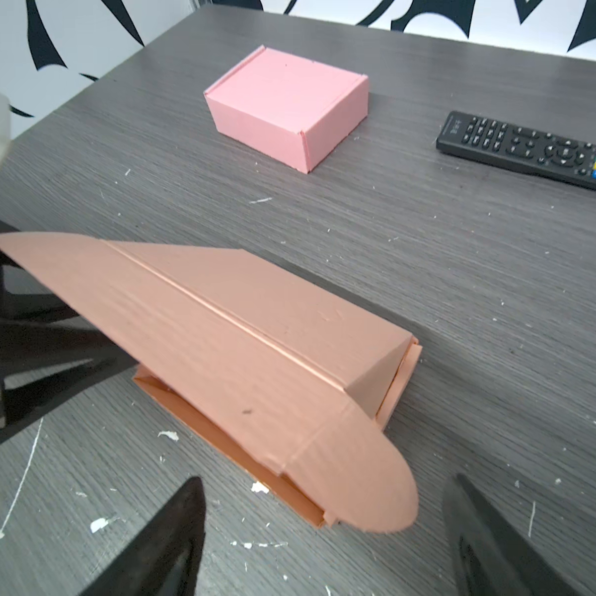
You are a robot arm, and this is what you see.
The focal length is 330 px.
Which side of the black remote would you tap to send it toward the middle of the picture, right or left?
Right
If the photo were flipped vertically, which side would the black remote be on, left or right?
Right
